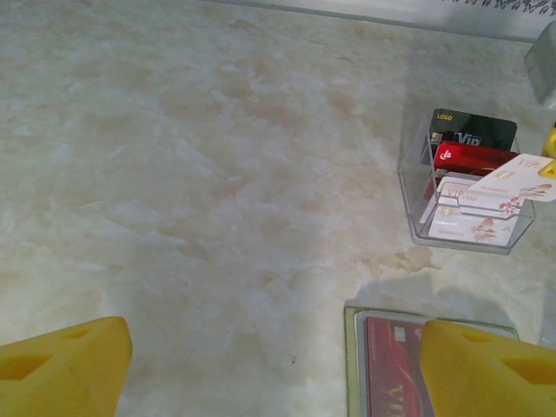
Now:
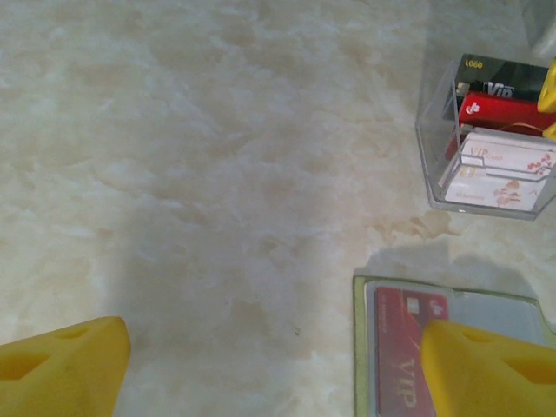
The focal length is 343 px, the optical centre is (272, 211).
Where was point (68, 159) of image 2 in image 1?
[82, 199]
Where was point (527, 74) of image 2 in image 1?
[492, 126]
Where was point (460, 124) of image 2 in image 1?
[436, 169]
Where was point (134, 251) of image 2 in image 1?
[141, 284]
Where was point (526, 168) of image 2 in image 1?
[498, 207]
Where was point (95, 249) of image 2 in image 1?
[106, 282]
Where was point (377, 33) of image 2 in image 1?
[361, 88]
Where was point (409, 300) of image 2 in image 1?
[396, 329]
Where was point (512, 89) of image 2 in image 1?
[480, 139]
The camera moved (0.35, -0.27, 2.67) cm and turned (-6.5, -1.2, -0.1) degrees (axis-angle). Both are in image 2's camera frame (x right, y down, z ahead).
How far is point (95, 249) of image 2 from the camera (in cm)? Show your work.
Match in image 1: (106, 282)
Lens distortion: small
Without the rotation = (106, 282) rotated by (6.5, 1.2, 0.1) degrees = (117, 241)
Disparity in x = 117 - 95 = 22 px
Pixels from centre = 117 - 272 = -155 px
Depth = (focal length * move right - pixels from centre * move ahead) / disparity = (343 * 0.35 - (-155) * 2.67) / 22 = (120.05 - (-413.85)) / 22 = 533.9 / 22 = 24.3 cm
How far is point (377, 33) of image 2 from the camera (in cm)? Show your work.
Match in image 1: (361, 88)
Lens distortion: small
Without the rotation = (361, 88) rotated by (6.5, 1.2, 0.1) degrees = (374, 41)
Disparity in y = 41 - 33 = 8 px, too small to triangulate
Depth: about 40.5 cm
